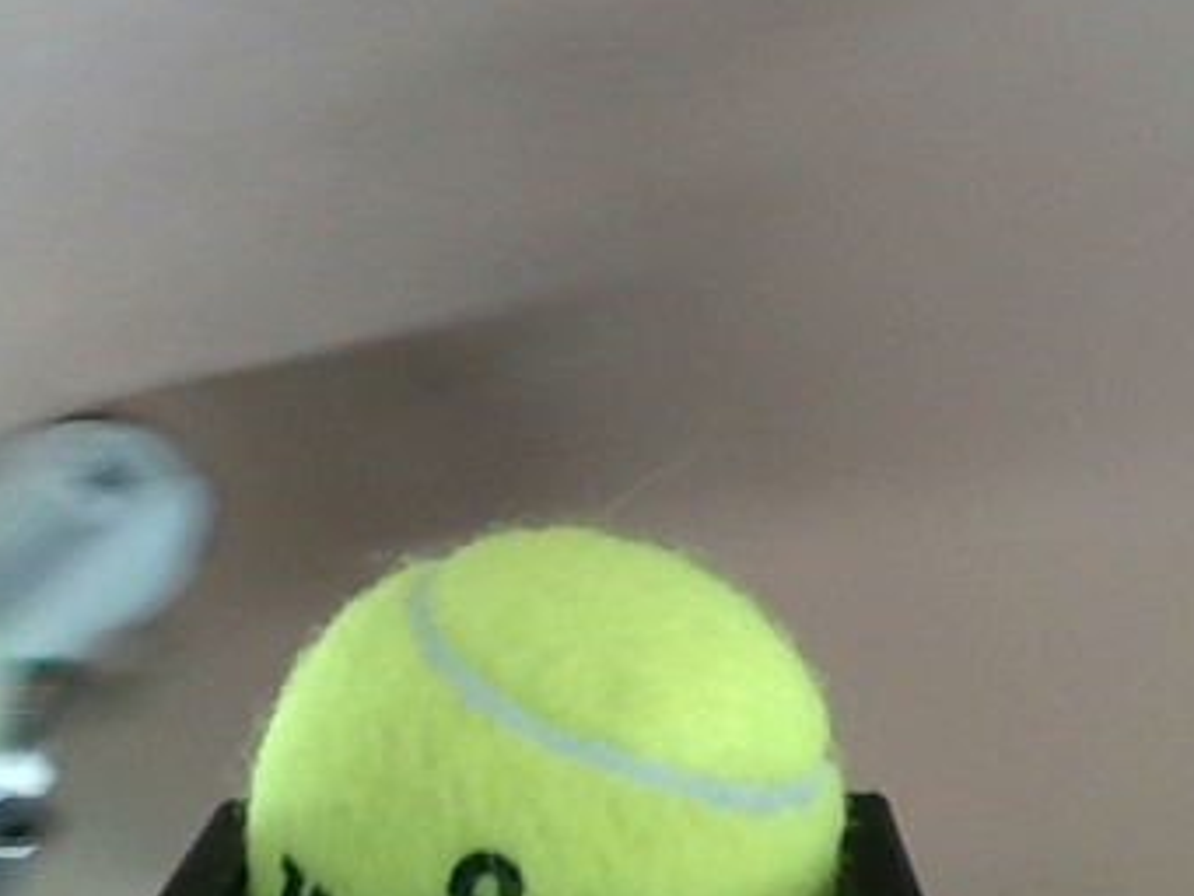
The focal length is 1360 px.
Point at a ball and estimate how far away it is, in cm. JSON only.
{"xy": [544, 820], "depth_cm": 11.5}
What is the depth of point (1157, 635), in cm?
43.3
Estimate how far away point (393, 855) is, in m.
0.119
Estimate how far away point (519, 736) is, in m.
0.119
